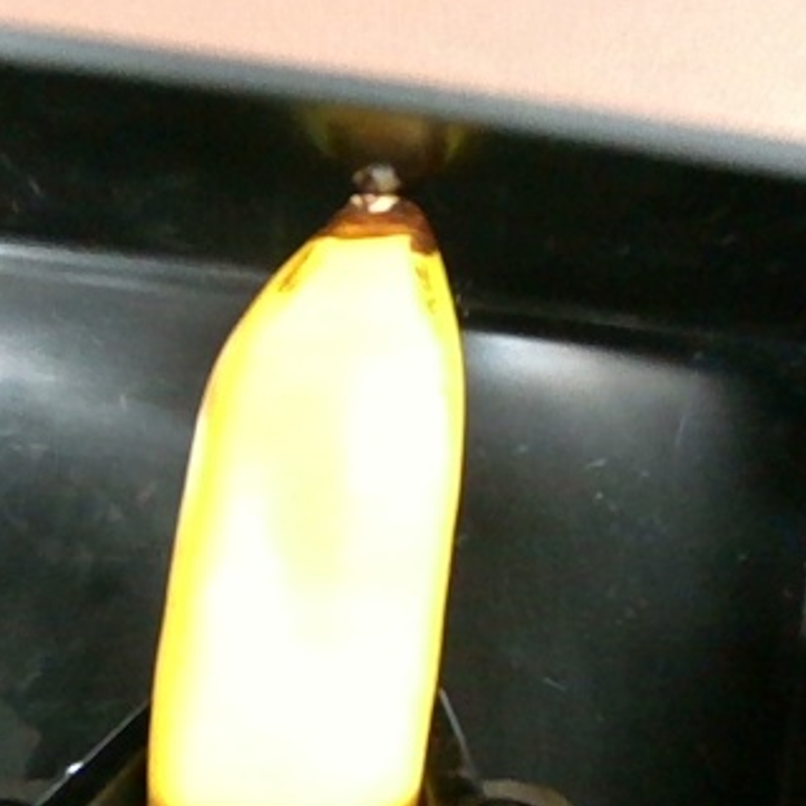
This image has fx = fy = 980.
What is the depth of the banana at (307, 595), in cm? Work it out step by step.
Actual span ≈ 3.5 cm
Edge pixels: (170, 580), (441, 610)
Span in pixels = √((441 - 170)² + (610 - 580)²) = 273 px
Depth = focal length × actual span / span in pixels = 980 × 3.5 / 273 = 12.6 cm
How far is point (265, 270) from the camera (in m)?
0.20
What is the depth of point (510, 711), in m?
0.21
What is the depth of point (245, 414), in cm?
12.3
